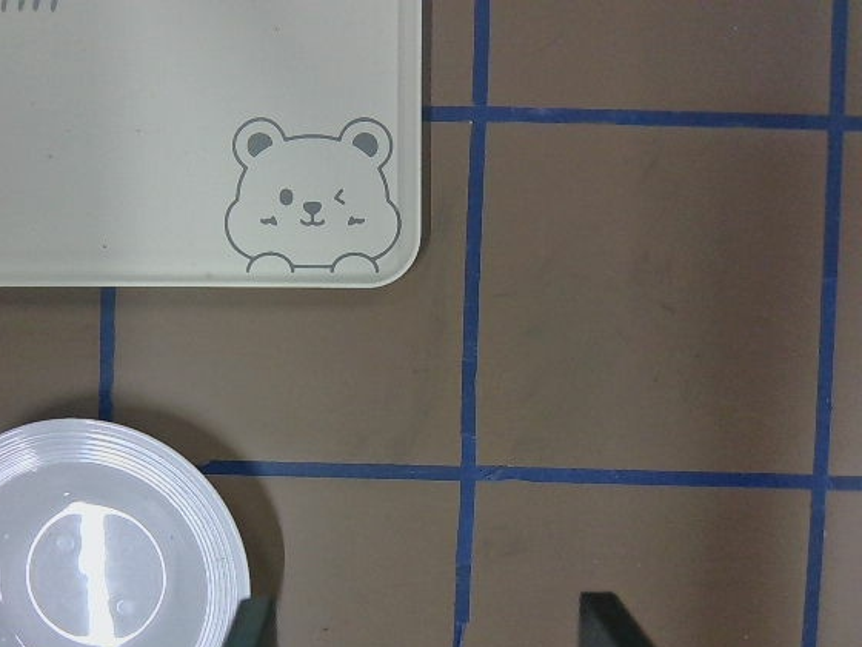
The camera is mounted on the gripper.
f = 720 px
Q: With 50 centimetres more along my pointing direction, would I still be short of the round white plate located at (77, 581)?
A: no
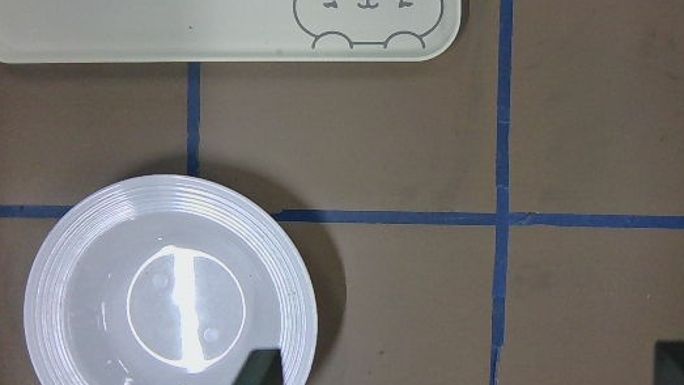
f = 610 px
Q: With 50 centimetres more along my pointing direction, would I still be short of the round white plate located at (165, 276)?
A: no
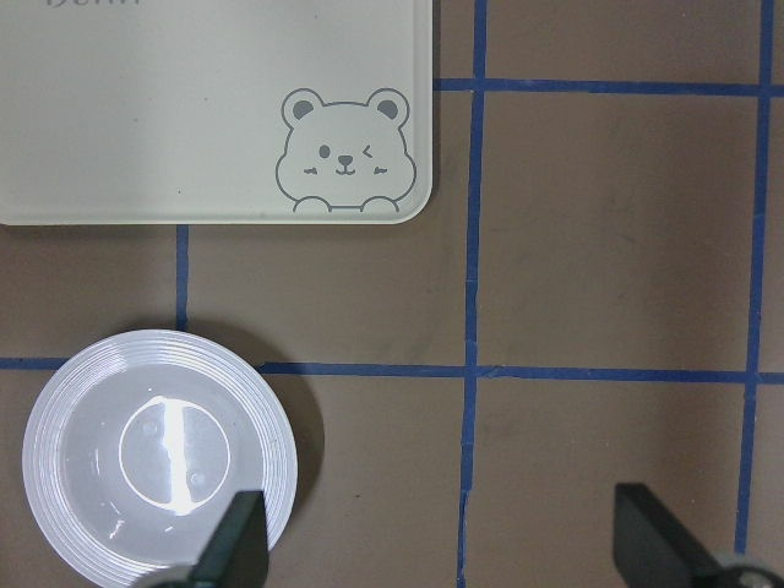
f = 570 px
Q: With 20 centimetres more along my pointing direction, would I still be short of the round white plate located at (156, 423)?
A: yes
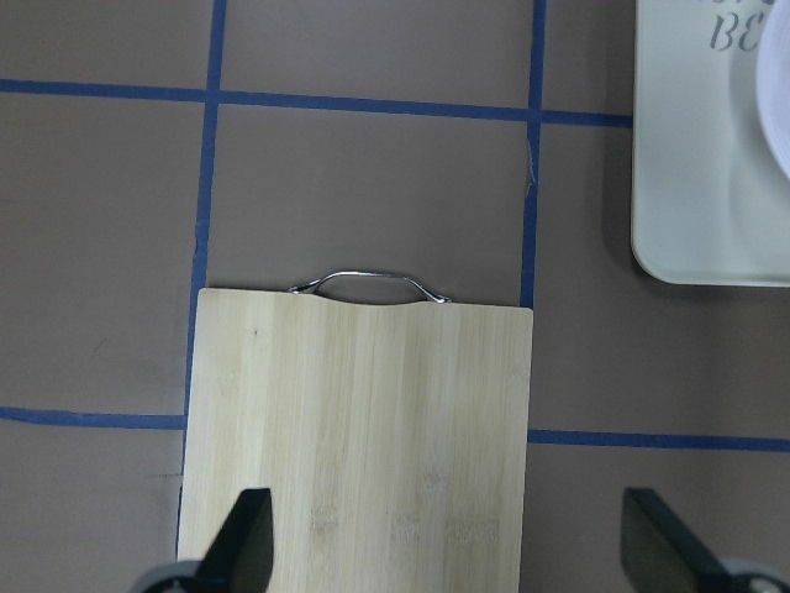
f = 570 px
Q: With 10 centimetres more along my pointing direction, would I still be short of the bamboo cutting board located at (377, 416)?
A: yes
